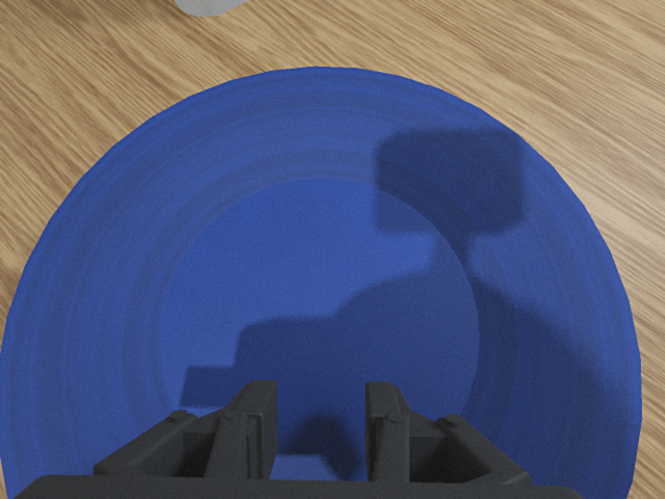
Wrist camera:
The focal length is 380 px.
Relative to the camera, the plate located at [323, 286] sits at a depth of 0.160 m.
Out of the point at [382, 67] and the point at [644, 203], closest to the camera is the point at [644, 203].
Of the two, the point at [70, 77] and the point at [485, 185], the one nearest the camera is the point at [485, 185].
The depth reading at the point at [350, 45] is 0.210 m.
